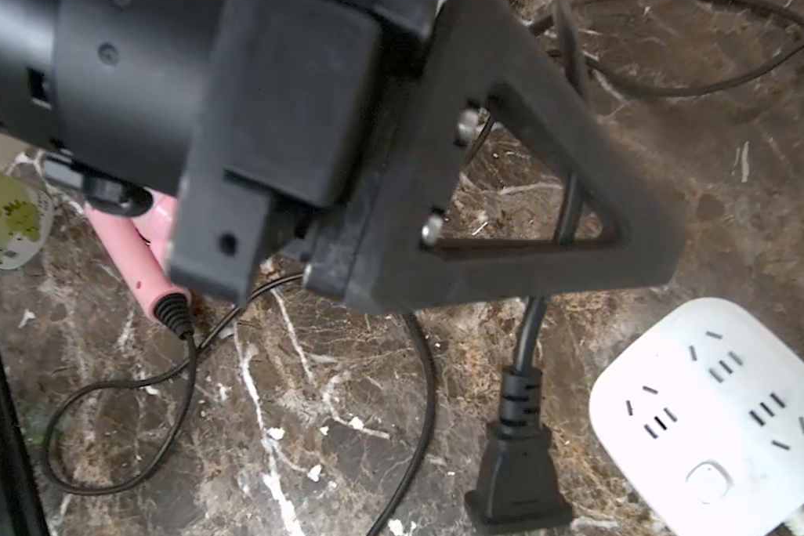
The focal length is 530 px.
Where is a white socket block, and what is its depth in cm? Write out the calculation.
Location: (724, 427)
Edges: (639, 493), (796, 354)
Size in pixels = √((796 − 639)² + (493 − 354)²) = 210 px
True size ≈ 10.0 cm
Depth = focal length × true size / size in pixels = 530 × 10.0 / 210 = 25.2 cm
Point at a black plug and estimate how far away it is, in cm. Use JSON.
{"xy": [525, 466], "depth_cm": 13.9}
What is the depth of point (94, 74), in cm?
9.5
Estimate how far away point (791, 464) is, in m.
0.24
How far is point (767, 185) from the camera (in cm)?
31.4
